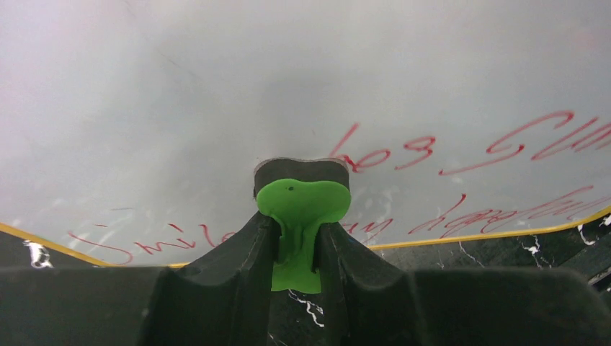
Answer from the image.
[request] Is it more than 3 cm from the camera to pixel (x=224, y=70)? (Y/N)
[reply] Y.
